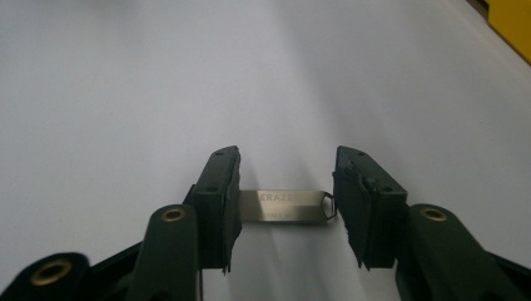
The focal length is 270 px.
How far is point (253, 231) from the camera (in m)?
0.101
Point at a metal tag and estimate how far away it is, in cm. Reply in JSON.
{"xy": [272, 206], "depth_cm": 9.6}
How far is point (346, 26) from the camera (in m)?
0.174
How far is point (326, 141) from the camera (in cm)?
12.9
